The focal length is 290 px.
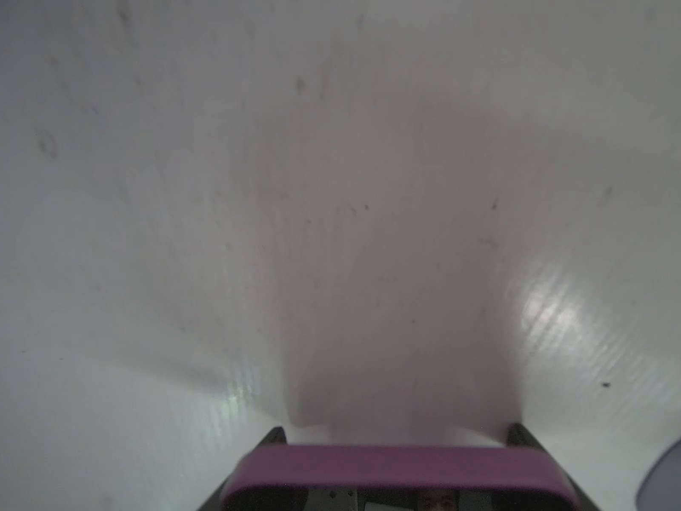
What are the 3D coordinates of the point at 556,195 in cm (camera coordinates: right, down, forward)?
(4.6, -1.2, 5.6)

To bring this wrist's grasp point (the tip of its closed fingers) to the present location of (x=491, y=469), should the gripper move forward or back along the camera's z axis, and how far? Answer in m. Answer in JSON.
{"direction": "back", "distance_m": 0.041}

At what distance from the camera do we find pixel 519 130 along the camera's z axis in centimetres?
5.4

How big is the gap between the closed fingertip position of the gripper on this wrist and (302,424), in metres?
0.031

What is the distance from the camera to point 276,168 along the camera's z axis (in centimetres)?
7.0

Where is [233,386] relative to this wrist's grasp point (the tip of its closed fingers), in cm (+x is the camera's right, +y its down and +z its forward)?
(-5.0, -1.4, 1.1)

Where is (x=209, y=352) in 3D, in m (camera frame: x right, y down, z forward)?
(-0.041, 0.029, 0.096)

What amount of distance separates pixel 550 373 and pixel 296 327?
7.5 cm

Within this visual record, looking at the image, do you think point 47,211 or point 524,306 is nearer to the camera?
point 524,306

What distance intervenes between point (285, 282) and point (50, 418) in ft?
0.393

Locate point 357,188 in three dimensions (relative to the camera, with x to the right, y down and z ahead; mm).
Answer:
(5, -14, 66)

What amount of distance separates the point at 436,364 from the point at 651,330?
56mm

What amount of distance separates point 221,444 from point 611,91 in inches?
6.04

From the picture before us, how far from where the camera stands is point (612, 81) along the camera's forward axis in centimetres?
4.8

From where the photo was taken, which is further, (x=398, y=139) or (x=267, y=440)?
(x=267, y=440)

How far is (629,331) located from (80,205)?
0.144 meters

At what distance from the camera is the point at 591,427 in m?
0.078

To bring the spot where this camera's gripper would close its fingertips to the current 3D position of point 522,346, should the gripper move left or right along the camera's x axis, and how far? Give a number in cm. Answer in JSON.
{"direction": "right", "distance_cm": 3.7}

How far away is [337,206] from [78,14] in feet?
0.199

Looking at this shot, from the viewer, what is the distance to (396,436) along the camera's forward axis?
0.322 feet

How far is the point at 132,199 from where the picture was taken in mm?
81

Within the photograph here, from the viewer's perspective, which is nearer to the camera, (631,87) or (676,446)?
(631,87)

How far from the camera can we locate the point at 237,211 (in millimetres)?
75

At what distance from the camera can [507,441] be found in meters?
0.088

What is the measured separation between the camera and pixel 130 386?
109mm
